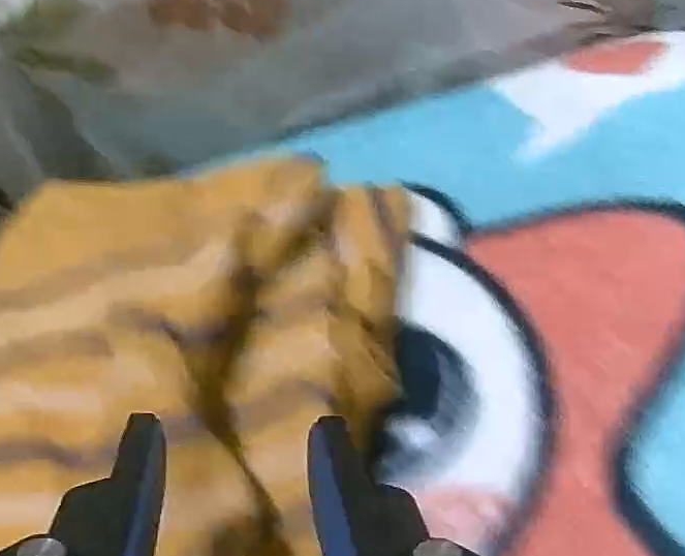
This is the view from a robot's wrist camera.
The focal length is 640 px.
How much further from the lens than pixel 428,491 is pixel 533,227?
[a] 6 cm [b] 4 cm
[a]
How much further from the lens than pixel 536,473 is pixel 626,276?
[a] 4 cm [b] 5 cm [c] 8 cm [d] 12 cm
[a]
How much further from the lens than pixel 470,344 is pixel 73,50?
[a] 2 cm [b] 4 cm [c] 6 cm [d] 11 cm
[d]
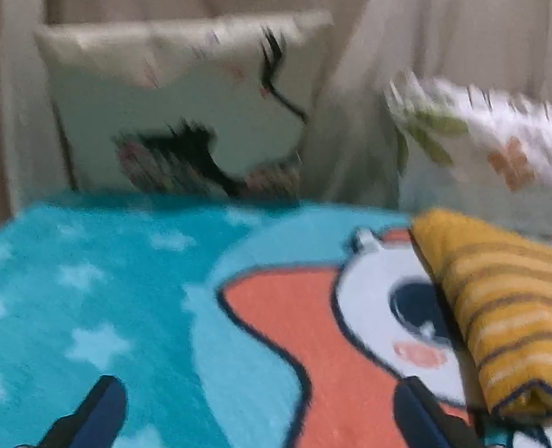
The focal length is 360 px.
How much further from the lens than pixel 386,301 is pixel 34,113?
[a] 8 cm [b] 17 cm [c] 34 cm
[b]
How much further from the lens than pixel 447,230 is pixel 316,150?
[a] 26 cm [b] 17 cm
[b]
